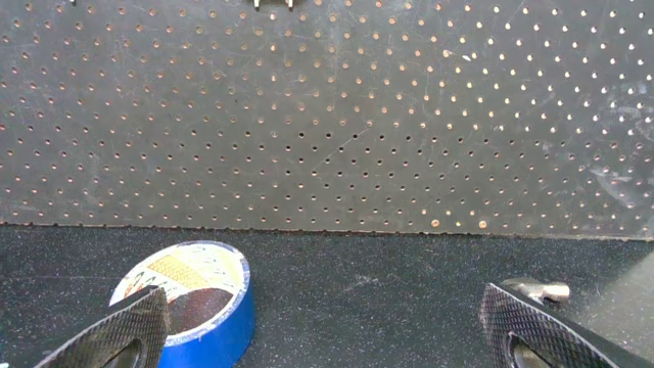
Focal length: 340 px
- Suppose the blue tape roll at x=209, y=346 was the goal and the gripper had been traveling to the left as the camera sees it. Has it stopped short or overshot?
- stopped short
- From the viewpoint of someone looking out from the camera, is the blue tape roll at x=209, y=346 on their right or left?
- left
